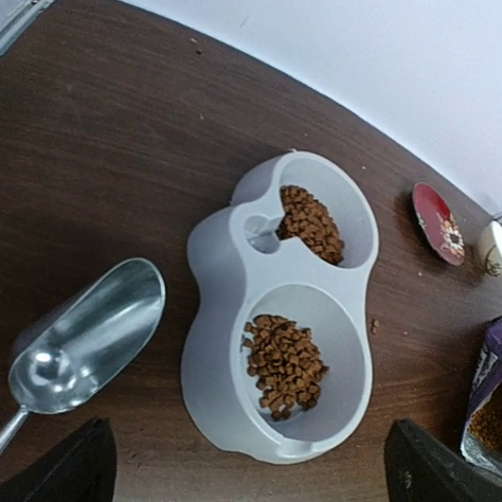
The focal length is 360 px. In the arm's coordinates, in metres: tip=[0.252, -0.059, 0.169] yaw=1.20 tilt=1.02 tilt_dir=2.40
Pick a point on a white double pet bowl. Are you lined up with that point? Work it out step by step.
White double pet bowl: pixel (251, 273)
Spot straight below the gripper: (132, 433)
Gap right in the picture ≈ 0.062 m
Gap up in the picture ≈ 0.116 m
Picture right, in the arm's axes = (cos(yaw), sin(yaw)) = (cos(1.20), sin(1.20)) = (0.362, 0.932)
Picture up, in the arm's axes = (-sin(yaw), cos(yaw)) = (-0.932, 0.362)
Move = gap right × picture right + gap up × picture up = 0.062 × (0.362, 0.932) + 0.116 × (-0.932, 0.362) = (-0.086, 0.100) m
New position = tip + move = (0.252, -0.059) + (-0.086, 0.100) = (0.166, 0.041) m
Length of the move = √((-0.086)² + 0.100²) = 0.132 m
Lined up (within 0.02 m)? 0.132 ≥ 0.02, so no
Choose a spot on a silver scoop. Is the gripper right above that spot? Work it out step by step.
Silver scoop: pixel (67, 356)
Spot straight below the gripper: (132, 433)
Gap right in the picture ≈ -0.053 m
Gap up in the picture ≈ 0.039 m
Picture right, in the arm's axes = (cos(yaw), sin(yaw)) = (cos(1.20), sin(1.20)) = (0.362, 0.932)
Picture up, in the arm's axes = (-sin(yaw), cos(yaw)) = (-0.932, 0.362)
Move = gap right × picture right + gap up × picture up = -0.053 × (0.362, 0.932) + 0.039 × (-0.932, 0.362) = (-0.056, -0.035) m
New position = tip + move = (0.252, -0.059) + (-0.056, -0.035) = (0.196, -0.094) m
Length of the move = √((-0.056)² + (-0.035)²) = 0.066 m
Lined up (within 0.02 m)? 0.066 ≥ 0.02, so no
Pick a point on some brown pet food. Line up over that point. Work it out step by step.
Brown pet food: pixel (284, 358)
Spot straight below the gripper: (132, 433)
Gap right in the picture ≈ 0.114 m
Gap up in the picture ≈ 0.067 m
Picture right, in the arm's axes = (cos(yaw), sin(yaw)) = (cos(1.20), sin(1.20)) = (0.362, 0.932)
Picture up, in the arm's axes = (-sin(yaw), cos(yaw)) = (-0.932, 0.362)
Move = gap right × picture right + gap up × picture up = 0.114 × (0.362, 0.932) + 0.067 × (-0.932, 0.362) = (-0.021, 0.131) m
New position = tip + move = (0.252, -0.059) + (-0.021, 0.131) = (0.231, 0.072) m
Length of the move = √((-0.021)² + 0.131²) = 0.133 m
Already lined up (within 0.02 m)? 0.133 ≥ 0.02, so no
